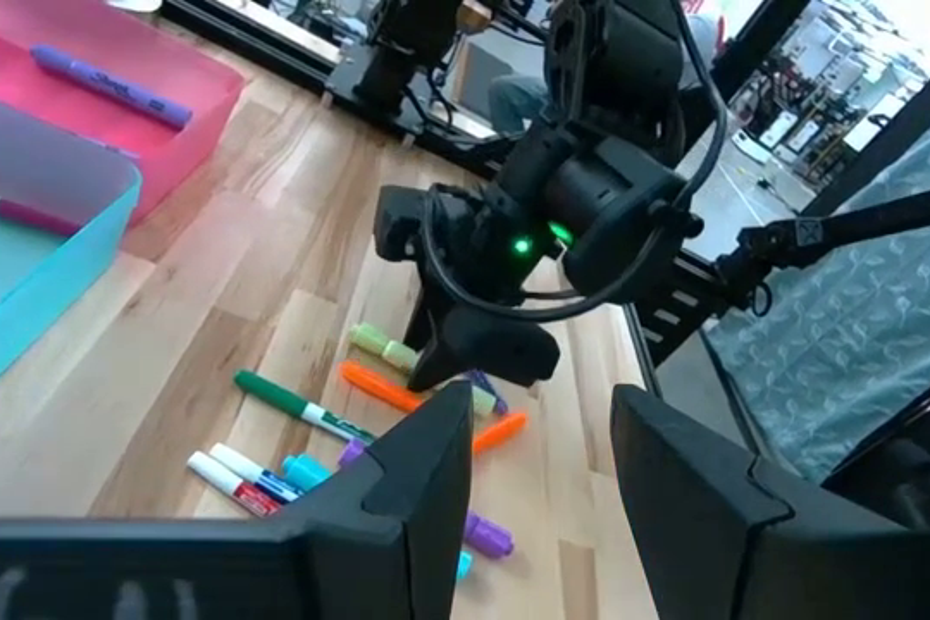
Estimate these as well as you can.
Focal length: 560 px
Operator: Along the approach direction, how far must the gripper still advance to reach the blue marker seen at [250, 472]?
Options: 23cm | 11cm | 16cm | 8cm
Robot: 16cm
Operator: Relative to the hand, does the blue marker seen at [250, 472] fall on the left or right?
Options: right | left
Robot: left
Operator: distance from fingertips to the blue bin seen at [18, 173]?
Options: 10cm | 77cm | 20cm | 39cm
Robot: 39cm
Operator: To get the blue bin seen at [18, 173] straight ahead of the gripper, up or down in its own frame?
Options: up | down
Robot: up
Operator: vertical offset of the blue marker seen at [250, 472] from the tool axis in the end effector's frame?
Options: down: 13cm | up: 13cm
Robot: down: 13cm
